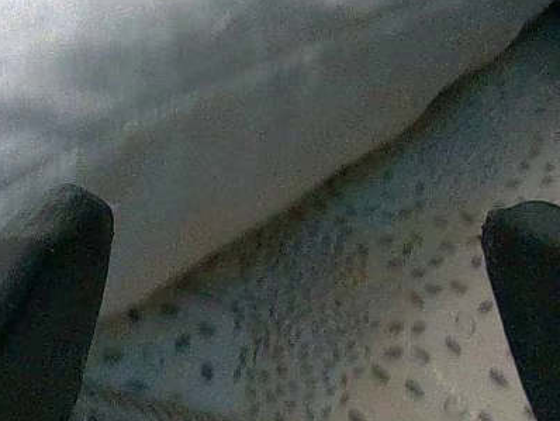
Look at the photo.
Give me the depth of the spot at pixel x=531, y=292.
Options: 4.3 centimeters | 2.1 centimeters | 8.9 centimeters
Answer:
8.9 centimeters
Give me the depth of the spot at pixel x=524, y=304.
Options: 9.1 centimeters | 16.9 centimeters | 4.9 centimeters
Answer:
9.1 centimeters
Give me the depth of the spot at pixel x=321, y=73.
Options: 7.1 centimeters | 11.9 centimeters | 19.9 centimeters | 33.4 centimeters
Answer:
19.9 centimeters
